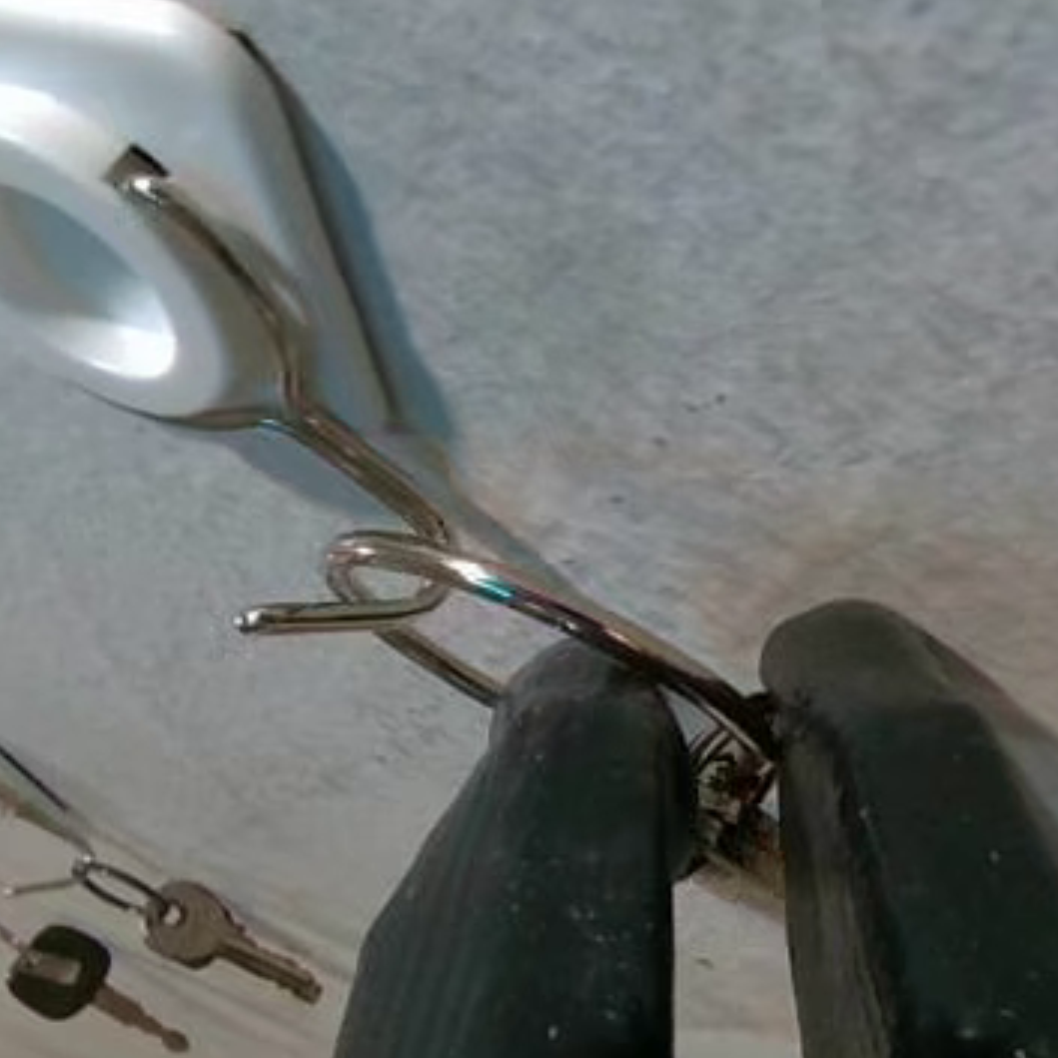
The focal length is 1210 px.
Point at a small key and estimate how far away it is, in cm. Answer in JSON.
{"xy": [193, 924], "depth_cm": 31.3}
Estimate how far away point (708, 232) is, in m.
0.079
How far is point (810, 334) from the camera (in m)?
0.083
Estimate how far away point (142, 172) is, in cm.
8.8
